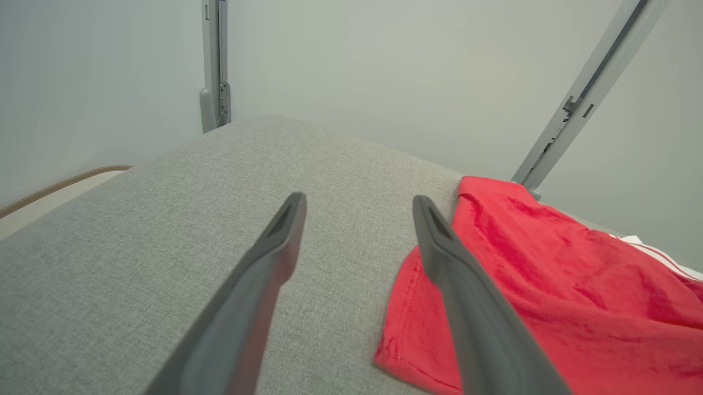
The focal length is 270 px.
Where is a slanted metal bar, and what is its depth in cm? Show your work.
Pixel: (593, 87)
Opposite edges: (575, 80), (604, 99)
Span in the image = √((604 − 575)² + (99 − 80)²) = 35 px
Real span ≈ 8.5 cm
Depth = focal length × real span ÷ span in the image = 270 × 8.5 ÷ 35 = 65.6 cm
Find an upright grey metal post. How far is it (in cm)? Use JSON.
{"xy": [215, 66], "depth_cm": 79.9}
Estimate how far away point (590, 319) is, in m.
0.214
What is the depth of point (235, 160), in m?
0.332
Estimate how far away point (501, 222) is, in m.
0.288
